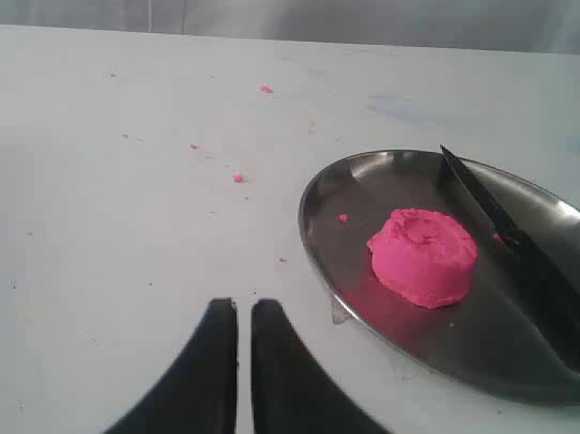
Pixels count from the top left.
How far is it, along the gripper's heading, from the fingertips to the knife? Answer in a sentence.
The axial distance from the jaws to the knife is 10.0 inches.
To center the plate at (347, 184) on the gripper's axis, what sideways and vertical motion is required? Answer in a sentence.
Aligning the claw with the plate at (347, 184) in the tool frame takes 3.5 inches right and 3.0 inches down.
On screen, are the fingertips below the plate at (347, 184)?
Yes.
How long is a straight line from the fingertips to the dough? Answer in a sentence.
The gap from the gripper tips to the dough is around 9.9 inches.
